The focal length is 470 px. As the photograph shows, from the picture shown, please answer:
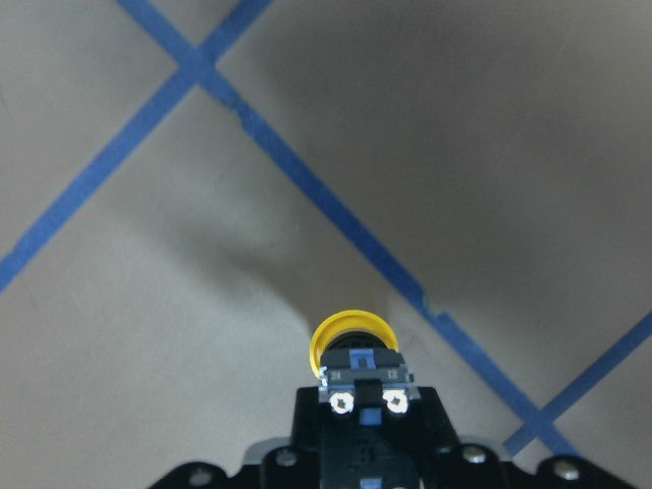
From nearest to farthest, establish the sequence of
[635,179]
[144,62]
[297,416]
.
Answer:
1. [297,416]
2. [144,62]
3. [635,179]

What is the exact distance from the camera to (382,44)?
0.640 feet

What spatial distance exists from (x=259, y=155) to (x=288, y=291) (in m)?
0.062

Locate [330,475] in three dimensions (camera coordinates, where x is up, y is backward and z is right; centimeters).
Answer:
(-6.7, -13.8, 0.0)

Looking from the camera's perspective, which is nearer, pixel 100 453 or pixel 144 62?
pixel 144 62

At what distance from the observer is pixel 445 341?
222 millimetres

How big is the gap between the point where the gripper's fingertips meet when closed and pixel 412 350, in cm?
6.8

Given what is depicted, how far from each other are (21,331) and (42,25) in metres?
0.130

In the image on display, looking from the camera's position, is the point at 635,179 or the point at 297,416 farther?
the point at 635,179

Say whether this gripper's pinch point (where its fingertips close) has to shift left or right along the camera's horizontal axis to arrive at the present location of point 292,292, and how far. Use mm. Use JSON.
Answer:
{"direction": "left", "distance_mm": 29}

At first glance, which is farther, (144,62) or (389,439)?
(144,62)

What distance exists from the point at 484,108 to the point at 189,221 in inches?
5.34

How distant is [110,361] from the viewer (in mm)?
214

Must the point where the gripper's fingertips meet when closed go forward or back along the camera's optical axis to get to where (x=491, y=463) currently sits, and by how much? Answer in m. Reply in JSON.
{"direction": "back", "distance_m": 0.050}

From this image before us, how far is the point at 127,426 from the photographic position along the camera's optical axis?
0.725 ft

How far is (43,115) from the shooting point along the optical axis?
193 millimetres

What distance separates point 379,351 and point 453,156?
0.308 ft

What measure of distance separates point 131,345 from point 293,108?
0.420 feet

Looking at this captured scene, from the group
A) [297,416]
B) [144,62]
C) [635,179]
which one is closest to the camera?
[297,416]

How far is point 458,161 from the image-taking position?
0.677ft

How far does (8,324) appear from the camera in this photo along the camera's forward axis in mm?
209

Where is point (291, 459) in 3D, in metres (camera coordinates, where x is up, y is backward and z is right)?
(-0.050, -0.111, -0.009)

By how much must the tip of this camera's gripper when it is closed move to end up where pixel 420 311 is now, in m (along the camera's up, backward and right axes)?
(0.027, -0.058, 0.030)

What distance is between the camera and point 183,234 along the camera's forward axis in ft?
0.675

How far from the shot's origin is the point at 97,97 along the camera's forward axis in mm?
193

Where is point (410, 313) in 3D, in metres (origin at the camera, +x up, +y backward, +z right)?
(-0.031, -0.218, 0.037)

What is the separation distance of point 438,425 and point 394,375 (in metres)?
0.023
